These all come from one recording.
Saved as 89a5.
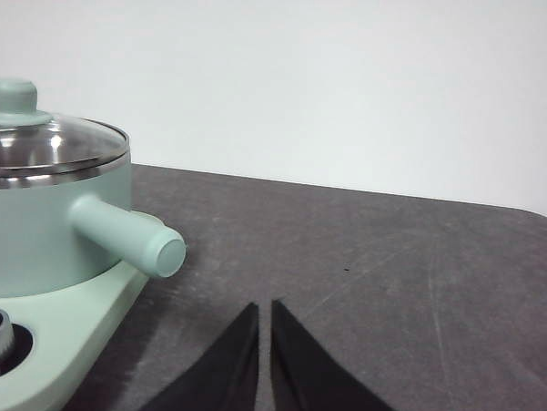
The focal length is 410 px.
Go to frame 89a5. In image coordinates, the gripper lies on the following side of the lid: right.
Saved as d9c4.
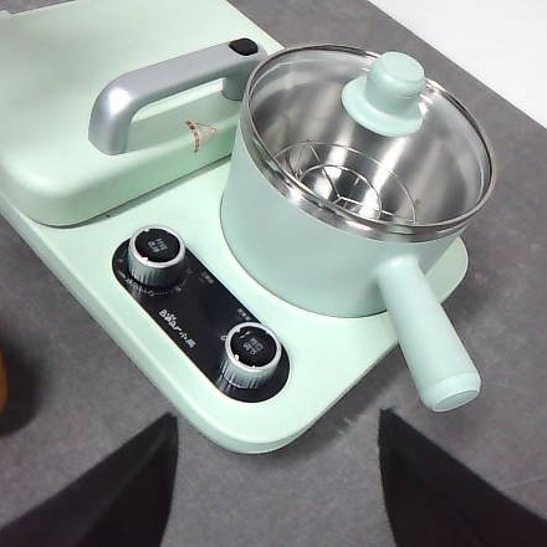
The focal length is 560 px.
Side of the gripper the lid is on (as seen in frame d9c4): right
